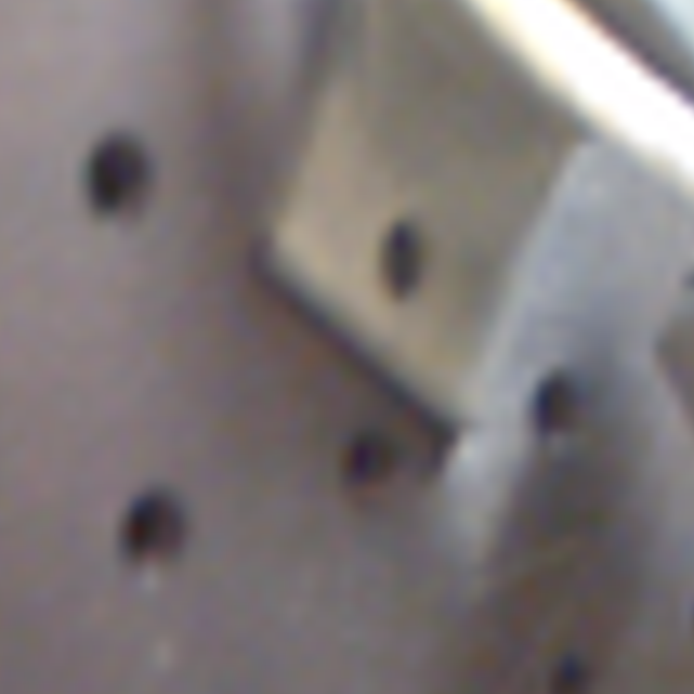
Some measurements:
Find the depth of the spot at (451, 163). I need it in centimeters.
13.1 cm
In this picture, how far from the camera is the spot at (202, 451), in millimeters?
121 mm
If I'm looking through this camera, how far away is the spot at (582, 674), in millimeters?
149 mm
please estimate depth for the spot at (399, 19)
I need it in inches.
5.0 in
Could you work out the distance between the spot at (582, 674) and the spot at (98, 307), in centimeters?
6.5 cm
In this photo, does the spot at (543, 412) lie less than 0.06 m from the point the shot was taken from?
no
